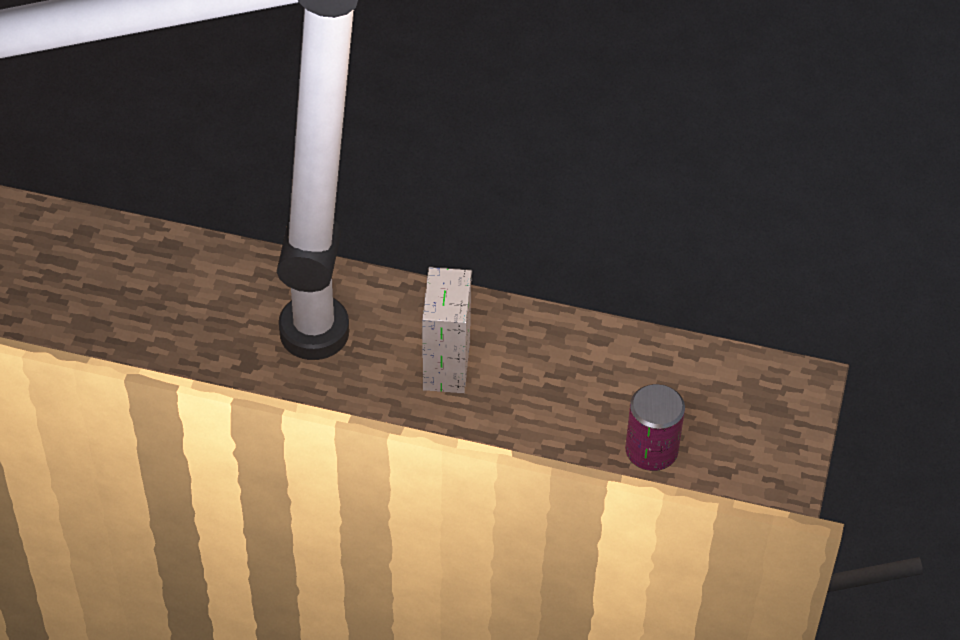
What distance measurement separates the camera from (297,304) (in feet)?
10.43

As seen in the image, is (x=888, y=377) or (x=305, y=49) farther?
(x=888, y=377)

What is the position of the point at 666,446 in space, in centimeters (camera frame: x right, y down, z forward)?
(25.3, 17.2, 308.6)

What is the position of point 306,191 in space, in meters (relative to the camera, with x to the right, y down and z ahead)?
(-0.227, -0.168, 2.978)

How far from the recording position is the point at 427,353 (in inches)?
123.64

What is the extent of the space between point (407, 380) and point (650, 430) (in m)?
0.38

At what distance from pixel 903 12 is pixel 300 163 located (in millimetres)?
1997

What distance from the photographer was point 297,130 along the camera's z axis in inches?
114.53

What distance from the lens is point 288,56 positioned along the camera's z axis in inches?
175.76

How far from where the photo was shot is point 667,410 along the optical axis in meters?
3.06

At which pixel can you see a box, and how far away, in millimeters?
(446, 330), 3096 millimeters

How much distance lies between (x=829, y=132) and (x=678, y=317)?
55.3 cm

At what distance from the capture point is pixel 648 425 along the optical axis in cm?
304.8

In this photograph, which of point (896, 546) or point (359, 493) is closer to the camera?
point (359, 493)

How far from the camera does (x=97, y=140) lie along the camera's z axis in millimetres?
4320

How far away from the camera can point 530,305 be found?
330.7 centimetres

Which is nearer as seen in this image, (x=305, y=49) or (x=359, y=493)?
(x=359, y=493)

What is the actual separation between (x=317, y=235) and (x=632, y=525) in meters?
0.80
